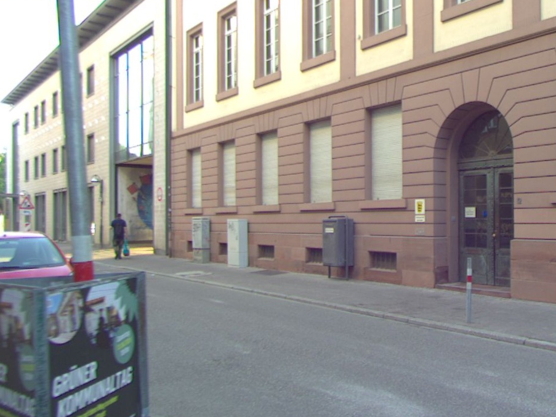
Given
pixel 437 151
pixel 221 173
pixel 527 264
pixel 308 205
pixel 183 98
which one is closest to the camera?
pixel 527 264

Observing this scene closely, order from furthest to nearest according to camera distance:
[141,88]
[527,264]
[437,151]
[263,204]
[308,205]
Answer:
[141,88], [263,204], [308,205], [437,151], [527,264]

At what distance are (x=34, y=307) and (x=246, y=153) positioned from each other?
1211 cm

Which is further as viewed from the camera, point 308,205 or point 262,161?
point 262,161

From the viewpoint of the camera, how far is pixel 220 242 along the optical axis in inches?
845

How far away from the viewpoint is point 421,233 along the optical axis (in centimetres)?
1302

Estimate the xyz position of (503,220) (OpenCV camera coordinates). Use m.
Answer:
(5.40, 0.27, 14.07)

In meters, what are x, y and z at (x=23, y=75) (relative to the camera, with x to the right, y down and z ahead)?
(-18.18, -9.29, 47.58)

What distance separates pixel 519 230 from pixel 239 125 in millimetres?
11427

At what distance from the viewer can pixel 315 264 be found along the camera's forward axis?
53.9 feet

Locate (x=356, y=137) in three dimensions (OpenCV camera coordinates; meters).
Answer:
(1.94, -1.68, 14.87)

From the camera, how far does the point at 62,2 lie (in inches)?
101

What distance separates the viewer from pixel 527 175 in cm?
1063

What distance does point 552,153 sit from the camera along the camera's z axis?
10180mm

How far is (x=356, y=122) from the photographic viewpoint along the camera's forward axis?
1494 centimetres

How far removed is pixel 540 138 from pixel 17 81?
46.9m

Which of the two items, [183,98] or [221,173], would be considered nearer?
[221,173]

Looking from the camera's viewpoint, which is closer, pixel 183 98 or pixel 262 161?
pixel 262 161

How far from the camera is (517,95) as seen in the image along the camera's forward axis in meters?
10.8

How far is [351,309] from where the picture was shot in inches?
426

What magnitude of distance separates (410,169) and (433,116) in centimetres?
127

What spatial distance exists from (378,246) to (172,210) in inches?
503

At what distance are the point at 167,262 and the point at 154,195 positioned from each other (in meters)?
5.70
